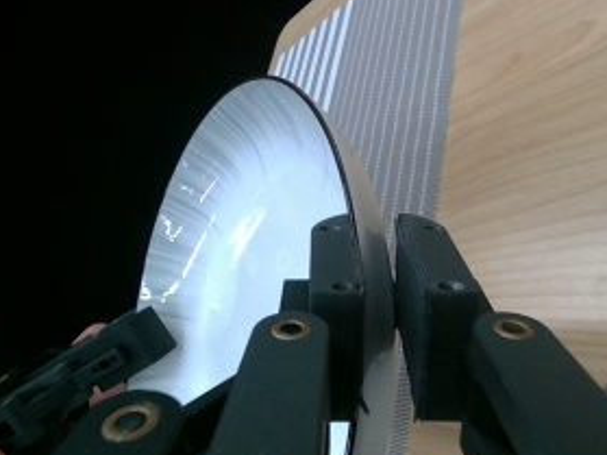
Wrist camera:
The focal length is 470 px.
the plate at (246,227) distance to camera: 20 centimeters.
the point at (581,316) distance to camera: 19 centimeters.
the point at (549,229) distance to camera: 22 centimeters.
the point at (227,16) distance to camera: 120 centimeters.
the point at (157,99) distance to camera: 115 centimeters.
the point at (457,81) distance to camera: 31 centimeters.
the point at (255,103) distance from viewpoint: 18 centimeters.
